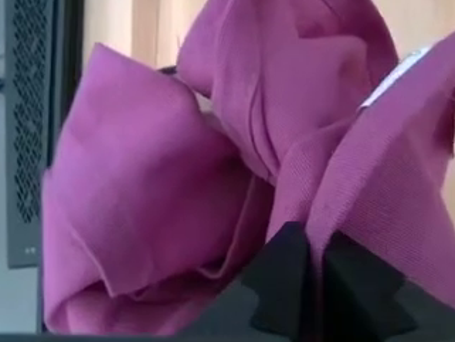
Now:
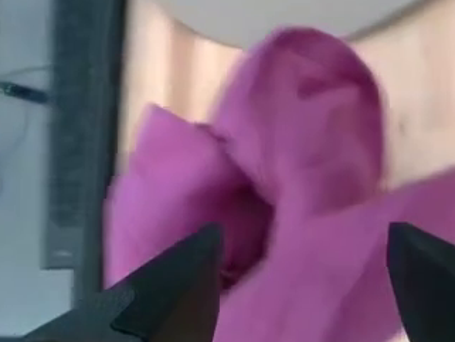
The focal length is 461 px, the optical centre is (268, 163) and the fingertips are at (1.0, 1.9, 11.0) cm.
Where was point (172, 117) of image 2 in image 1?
[126, 60]
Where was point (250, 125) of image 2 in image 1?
[231, 63]
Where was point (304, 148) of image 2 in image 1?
[305, 103]
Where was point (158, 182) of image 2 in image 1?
[107, 148]
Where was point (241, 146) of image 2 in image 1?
[221, 95]
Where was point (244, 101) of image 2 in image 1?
[221, 30]
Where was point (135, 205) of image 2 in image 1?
[74, 181]
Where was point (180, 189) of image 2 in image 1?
[139, 157]
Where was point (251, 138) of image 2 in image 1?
[234, 82]
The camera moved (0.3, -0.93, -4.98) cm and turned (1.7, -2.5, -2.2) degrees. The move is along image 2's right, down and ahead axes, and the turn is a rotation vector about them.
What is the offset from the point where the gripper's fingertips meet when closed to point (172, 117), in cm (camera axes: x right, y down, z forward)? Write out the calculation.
Same point in image 1: (126, 60)
Lens distortion: small
Corrected for the turn = (126, 60) rotated by (-1.7, 2.5, 2.2) degrees = (152, 71)
Disparity in y = 71 − 117 = -46 px
Pixels from centre = 71 − 163 = -92 px
Depth = (focal length × move down − pixels from centre × move ahead) ÷ disparity = (461 × (-0.93) − (-92) × (-4.98)) ÷ (-46) = (-428.73 − 458.16) ÷ (-46) = -886.89 ÷ (-46) = 19.3 cm
Right of the camera = (x − centre x) × depth ÷ focal length = (172 − 268) × 19.3 ÷ 461 = -4.0 cm
Down from the camera = (y − centre y) × depth ÷ focal length = (117 − 163) × 19.3 ÷ 461 = -1.9 cm
Offset = (right, down, depth) − fingertips = (-4.0, -1.9, 19.3) − (1.0, 1.9, 11.0) = (-5.0, -3.8, 8.3) cm
Between the fingers? no
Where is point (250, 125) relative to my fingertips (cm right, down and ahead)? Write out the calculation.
Same point in image 1: (231, 63)
Lens distortion: small
Corrected for the turn = (231, 63) rotated by (-1.7, 2.5, 2.2) degrees = (255, 77)
Disparity in y = 77 − 125 = -48 px
Pixels from centre = 77 − 163 = -86 px
Depth = (focal length × move down − pixels from centre × move ahead) ÷ disparity = (461 × (-0.93) − (-86) × (-4.98)) ÷ (-48) = (-428.73 − 428.28) ÷ (-48) = -857.01 ÷ (-48) = 17.9 cm
Right of the camera = (x − centre x) × depth ÷ focal length = (250 − 268) × 17.9 ÷ 461 = -0.7 cm
Down from the camera = (y − centre y) × depth ÷ focal length = (125 − 163) × 17.9 ÷ 461 = -1.5 cm
Offset = (right, down, depth) − fingertips = (-0.7, -1.5, 17.9) − (1.0, 1.9, 11.0) = (-1.7, -3.4, 6.9) cm
Between the fingers? no
